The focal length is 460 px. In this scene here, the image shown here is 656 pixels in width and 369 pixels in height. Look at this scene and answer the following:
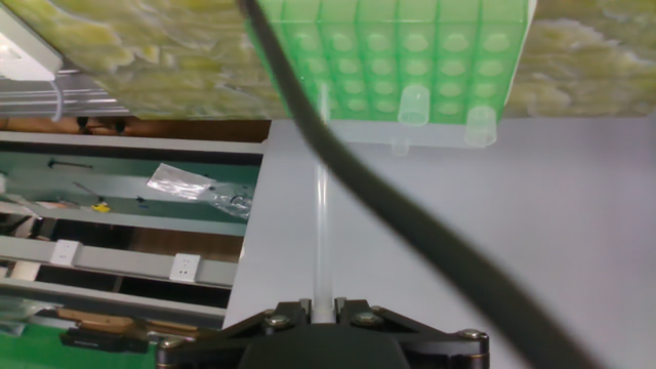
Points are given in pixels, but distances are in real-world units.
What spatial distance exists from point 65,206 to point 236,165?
0.886 metres

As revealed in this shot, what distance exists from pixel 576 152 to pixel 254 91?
0.428 metres

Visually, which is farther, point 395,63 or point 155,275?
point 155,275

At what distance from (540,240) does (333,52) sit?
1.558 ft

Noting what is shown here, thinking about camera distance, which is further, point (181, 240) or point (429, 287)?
point (181, 240)

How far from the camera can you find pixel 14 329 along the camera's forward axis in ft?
5.330

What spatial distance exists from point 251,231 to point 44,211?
1334 mm

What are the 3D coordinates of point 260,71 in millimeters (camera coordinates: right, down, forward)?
(-73, -114, 484)

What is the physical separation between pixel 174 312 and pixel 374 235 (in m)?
0.881

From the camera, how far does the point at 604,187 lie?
0.596 meters

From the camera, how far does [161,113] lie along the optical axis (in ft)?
1.991

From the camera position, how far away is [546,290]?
1.866 feet

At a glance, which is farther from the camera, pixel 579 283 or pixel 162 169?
pixel 162 169

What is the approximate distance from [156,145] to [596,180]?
0.864 metres

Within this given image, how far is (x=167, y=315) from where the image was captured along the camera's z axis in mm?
1307

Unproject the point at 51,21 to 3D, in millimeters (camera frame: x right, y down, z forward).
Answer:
(-277, -158, 460)

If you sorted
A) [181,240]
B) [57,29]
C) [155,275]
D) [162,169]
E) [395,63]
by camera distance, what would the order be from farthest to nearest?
[181,240], [155,275], [162,169], [57,29], [395,63]

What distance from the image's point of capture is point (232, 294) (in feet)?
2.161

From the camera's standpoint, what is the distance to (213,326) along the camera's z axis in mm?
1280

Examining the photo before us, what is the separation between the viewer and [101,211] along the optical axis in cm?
152.8

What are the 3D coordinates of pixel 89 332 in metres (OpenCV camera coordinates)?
(-0.724, 0.456, 1.395)

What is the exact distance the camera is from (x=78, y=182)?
50.58 inches

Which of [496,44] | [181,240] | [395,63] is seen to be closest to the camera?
[496,44]
